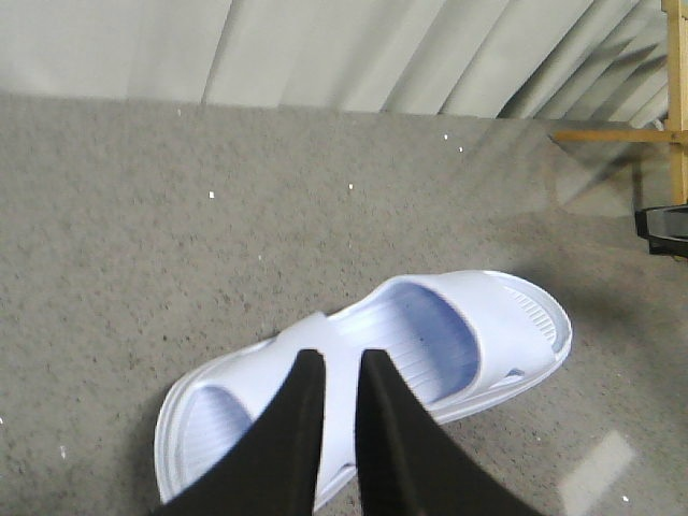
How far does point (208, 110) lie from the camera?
51.3 centimetres

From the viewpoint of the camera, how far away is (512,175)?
783mm

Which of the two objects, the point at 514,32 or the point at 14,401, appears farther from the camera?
the point at 514,32

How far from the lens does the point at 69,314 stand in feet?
1.038

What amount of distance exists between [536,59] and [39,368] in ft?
2.635

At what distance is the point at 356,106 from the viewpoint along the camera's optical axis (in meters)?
0.659

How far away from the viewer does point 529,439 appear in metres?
0.439

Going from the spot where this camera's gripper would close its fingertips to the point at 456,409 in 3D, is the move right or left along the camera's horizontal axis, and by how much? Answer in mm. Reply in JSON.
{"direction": "right", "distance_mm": 68}

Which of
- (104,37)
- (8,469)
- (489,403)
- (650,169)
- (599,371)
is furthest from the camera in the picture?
(650,169)

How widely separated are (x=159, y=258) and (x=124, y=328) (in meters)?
0.063

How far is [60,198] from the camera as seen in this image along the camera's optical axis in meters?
0.367

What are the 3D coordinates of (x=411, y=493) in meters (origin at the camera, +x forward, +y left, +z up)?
(0.065, -0.008, -0.031)

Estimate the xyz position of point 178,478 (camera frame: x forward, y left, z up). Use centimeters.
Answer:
(25.6, 7.9, -11.6)

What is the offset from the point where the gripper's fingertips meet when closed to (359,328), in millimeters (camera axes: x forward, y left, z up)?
(238, -10, -28)

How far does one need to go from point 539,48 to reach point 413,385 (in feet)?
2.173

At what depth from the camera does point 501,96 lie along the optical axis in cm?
86.4

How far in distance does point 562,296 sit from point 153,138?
1.564 ft

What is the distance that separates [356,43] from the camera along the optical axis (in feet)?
1.883

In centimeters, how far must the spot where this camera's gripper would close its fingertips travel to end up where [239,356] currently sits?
21.5

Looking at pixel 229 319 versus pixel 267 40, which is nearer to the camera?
pixel 229 319

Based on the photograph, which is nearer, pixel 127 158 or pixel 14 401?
pixel 14 401

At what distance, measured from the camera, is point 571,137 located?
0.959 metres

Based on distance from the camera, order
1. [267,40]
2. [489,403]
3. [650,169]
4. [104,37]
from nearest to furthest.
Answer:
1. [489,403]
2. [104,37]
3. [267,40]
4. [650,169]

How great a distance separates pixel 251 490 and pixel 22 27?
0.407m

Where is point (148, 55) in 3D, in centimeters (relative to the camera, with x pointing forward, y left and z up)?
(43.8, 16.0, 14.9)

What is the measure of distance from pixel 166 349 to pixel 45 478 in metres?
0.094

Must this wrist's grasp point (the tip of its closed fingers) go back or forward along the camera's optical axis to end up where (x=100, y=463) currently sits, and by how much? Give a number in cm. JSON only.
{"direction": "forward", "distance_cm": 15.7}
